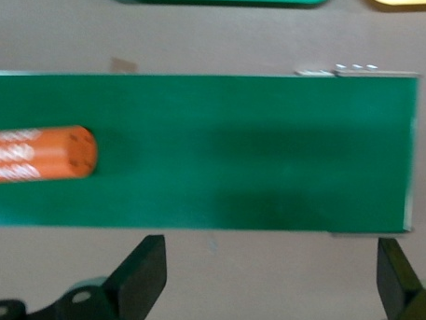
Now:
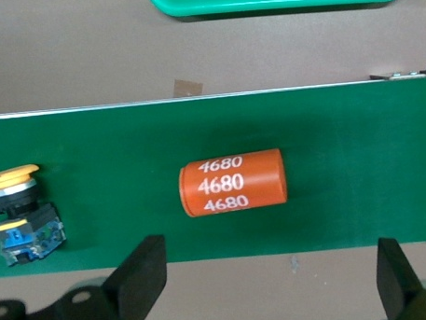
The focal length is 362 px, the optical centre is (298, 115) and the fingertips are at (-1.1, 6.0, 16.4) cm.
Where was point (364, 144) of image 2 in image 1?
[276, 132]
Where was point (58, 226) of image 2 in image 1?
out of view
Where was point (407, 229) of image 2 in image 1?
[310, 218]
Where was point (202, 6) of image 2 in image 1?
out of view
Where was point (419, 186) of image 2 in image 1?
[322, 177]
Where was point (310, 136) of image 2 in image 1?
[231, 121]
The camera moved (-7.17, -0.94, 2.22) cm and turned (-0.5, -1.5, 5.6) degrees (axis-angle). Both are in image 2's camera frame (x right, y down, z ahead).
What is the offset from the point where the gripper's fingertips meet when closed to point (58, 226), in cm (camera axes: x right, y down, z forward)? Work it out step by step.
Same point in image 1: out of view, so can't triangulate
Depth by eye ≈ 31.6 cm
Right of the camera ≈ -21.3 cm
Down from the camera ≈ 9.8 cm
Offset = (right, down, depth) - fingertips = (-21.3, 9.8, 31.6) - (-1.1, 6.0, 16.4) = (-20.2, 3.8, 15.2) cm
Between the fingers? no
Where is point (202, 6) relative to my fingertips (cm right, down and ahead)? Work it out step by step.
Same point in image 1: out of view, so can't triangulate
Depth by eye ≈ 33.8 cm
Right of the camera = (x - centre x) × depth / focal length = (202 - 298) × 33.8 / 362 = -9.0 cm
Down from the camera = (y - centre y) × depth / focal length = (6 - 115) × 33.8 / 362 = -10.2 cm
Offset = (right, down, depth) - fingertips = (-9.0, -10.2, 33.8) - (-1.1, 6.0, 16.4) = (-7.9, -16.2, 17.4) cm
Between the fingers? no
